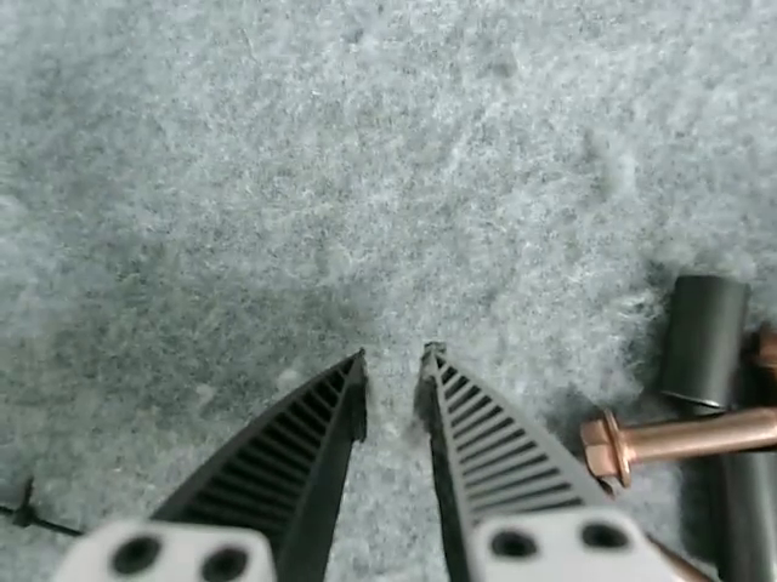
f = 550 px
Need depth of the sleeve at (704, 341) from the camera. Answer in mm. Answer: It's roughly 138 mm from the lens.
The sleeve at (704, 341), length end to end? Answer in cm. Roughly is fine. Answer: Around 3 cm long.
